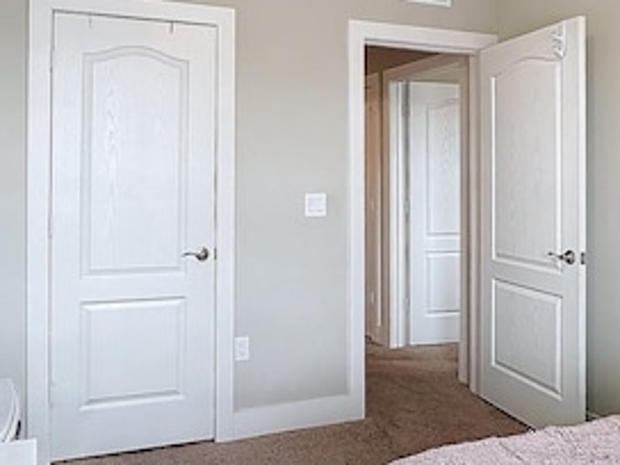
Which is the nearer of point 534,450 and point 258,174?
point 534,450

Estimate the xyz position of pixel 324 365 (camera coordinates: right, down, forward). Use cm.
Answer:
(6, 68, 322)

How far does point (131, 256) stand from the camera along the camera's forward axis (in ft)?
9.06

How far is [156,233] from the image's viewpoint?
280 cm

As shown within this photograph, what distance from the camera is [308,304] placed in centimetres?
316

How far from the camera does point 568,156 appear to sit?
288 cm

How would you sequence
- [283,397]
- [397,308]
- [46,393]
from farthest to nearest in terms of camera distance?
1. [397,308]
2. [283,397]
3. [46,393]

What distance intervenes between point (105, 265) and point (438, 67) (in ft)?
8.63

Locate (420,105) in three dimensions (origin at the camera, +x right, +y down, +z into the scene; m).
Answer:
(0.86, -1.01, 4.75)

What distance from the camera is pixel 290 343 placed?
3.12 meters

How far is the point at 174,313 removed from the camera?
2.86 m

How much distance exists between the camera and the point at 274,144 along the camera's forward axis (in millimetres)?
3008

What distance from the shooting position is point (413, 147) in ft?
15.5

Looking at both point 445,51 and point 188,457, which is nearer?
point 188,457

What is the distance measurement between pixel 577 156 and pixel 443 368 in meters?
1.97

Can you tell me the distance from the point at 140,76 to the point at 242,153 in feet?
2.01

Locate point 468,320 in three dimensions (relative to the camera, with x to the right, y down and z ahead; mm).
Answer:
(966, 527, 3857)

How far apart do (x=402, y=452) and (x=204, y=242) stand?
1361mm

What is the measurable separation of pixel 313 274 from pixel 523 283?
1.09 meters

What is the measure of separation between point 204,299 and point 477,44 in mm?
2110

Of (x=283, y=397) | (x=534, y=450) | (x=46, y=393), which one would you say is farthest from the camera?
(x=283, y=397)

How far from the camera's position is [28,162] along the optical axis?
8.34 ft
